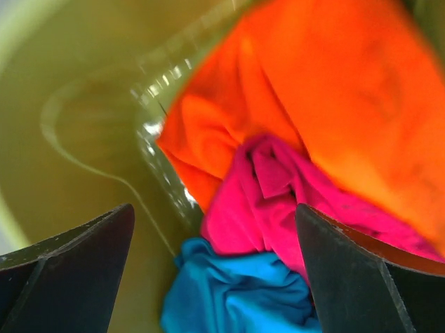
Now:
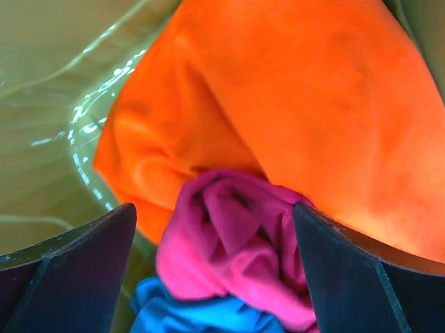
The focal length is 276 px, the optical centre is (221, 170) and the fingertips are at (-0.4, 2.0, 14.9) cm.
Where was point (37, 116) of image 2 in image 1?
[113, 98]
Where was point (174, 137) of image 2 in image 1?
[232, 114]
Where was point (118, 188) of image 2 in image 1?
[178, 159]
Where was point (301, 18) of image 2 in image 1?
[341, 28]
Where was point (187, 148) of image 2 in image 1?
[242, 123]
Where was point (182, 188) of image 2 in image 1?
[236, 153]
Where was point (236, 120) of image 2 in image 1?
[285, 100]
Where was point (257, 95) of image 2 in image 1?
[303, 83]
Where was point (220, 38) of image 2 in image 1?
[277, 40]
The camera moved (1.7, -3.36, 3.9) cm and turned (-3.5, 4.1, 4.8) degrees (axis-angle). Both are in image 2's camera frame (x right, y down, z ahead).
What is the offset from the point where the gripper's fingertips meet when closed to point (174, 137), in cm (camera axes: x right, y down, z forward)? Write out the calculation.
Match in image 1: (232, 114)
Lens distortion: small
Without the rotation = (232, 114) rotated by (3.5, -4.1, -4.8) degrees = (207, 96)
Parallax in y = 96 - 137 = -41 px
Pixels from centre = 96 - 170 = -74 px
Depth = (focal length * move down - pixels from centre * move ahead) / parallax = (276 * (-3.36) - (-74) * 3.9) / (-41) = (-927.36 - (-288.6)) / (-41) = -638.76 / (-41) = 15.6 cm
Right of the camera = (x - centre x) * depth / focal length = (174 - 221) * 15.6 / 276 = -2.7 cm
Down from the camera = (y - centre y) * depth / focal length = (137 - 170) * 15.6 / 276 = -1.9 cm
From the fingertips = (right, down, depth) - fingertips = (-2.7, -1.9, 15.6) - (-0.4, 2.0, 14.9) = (-2.3, -3.9, 0.7) cm
Would closing now pinch that exact spot? no
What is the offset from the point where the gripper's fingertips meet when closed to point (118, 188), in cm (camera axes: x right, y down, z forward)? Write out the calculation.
Match in image 1: (178, 159)
Lens distortion: small
Without the rotation = (178, 159) rotated by (3.5, -4.1, -4.8) degrees = (156, 146)
Parallax in y = 146 - 188 = -42 px
Pixels from centre = 146 - 170 = -24 px
Depth = (focal length * move down - pixels from centre * move ahead) / parallax = (276 * (-3.36) - (-24) * 3.9) / (-42) = (-927.36 - (-93.6)) / (-42) = -833.76 / (-42) = 19.9 cm
Right of the camera = (x - centre x) * depth / focal length = (118 - 221) * 19.9 / 276 = -7.4 cm
Down from the camera = (y - centre y) * depth / focal length = (188 - 170) * 19.9 / 276 = 1.3 cm
From the fingertips = (right, down, depth) - fingertips = (-7.4, 1.3, 19.9) - (-0.4, 2.0, 14.9) = (-7.0, -0.7, 5.0) cm
Would closing now pinch that exact spot? no
